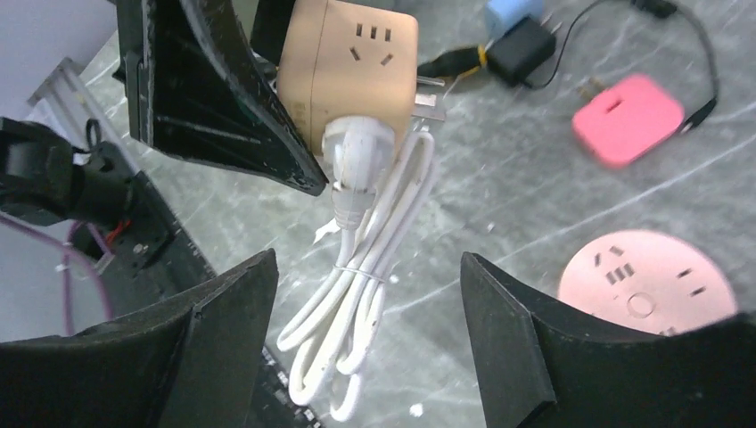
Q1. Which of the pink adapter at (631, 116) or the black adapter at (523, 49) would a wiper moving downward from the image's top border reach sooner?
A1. The black adapter

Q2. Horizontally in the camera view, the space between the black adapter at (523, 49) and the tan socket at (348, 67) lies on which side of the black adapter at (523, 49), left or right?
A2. Left

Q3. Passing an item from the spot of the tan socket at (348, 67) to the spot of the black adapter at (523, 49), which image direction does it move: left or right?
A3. Right

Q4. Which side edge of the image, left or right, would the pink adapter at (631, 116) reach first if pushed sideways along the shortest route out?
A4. Right

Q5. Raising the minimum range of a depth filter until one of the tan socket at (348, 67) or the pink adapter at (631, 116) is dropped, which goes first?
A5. The tan socket

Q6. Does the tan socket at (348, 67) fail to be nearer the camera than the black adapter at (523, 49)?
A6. No

